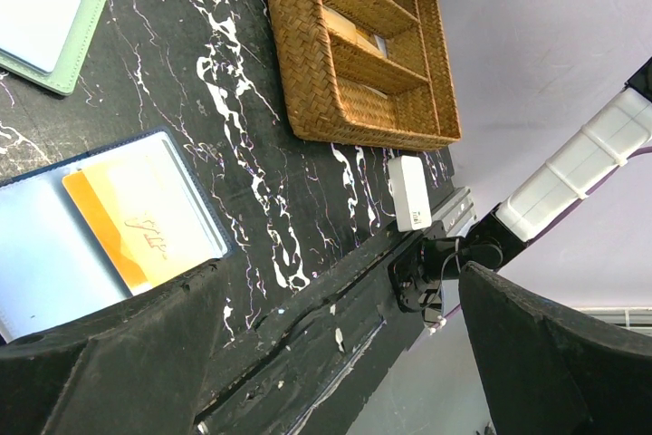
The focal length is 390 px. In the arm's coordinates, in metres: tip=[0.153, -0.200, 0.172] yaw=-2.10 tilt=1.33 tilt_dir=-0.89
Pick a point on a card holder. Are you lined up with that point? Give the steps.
Card holder: pixel (25, 263)
Spot straight below the gripper: (124, 288)
Offset right in the picture ≈ -0.059 m
Offset up in the picture ≈ 0.006 m
Picture right, in the arm's axes = (cos(yaw), sin(yaw)) = (cos(-2.10), sin(-2.10)) = (-0.505, -0.863)
Picture up, in the arm's axes = (-sin(yaw), cos(yaw)) = (0.863, -0.505)
Move = offset right × picture right + offset up × picture up = -0.059 × (-0.505, -0.863) + 0.006 × (0.863, -0.505) = (0.035, 0.048) m
Target = tip + move = (0.153, -0.200) + (0.035, 0.048) = (0.188, -0.152) m
Distance to move = √(0.035² + 0.048²) = 0.059 m
Lined up (within 0.02 m)? 0.059 ≥ 0.02, so no
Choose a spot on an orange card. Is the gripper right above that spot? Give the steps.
Orange card: pixel (126, 227)
Spot straight below the gripper: (124, 288)
Offset right in the picture ≈ -0.014 m
Offset up in the picture ≈ 0.034 m
Picture right, in the arm's axes = (cos(yaw), sin(yaw)) = (cos(-2.10), sin(-2.10)) = (-0.505, -0.863)
Picture up, in the arm's axes = (-sin(yaw), cos(yaw)) = (0.863, -0.505)
Move = offset right × picture right + offset up × picture up = -0.014 × (-0.505, -0.863) + 0.034 × (0.863, -0.505) = (0.036, -0.005) m
Target = tip + move = (0.153, -0.200) + (0.036, -0.005) = (0.189, -0.205) m
Distance to move = √(0.036² + (-0.005)²) = 0.036 m
Lined up (within 0.02 m)? 0.036 ≥ 0.02, so no
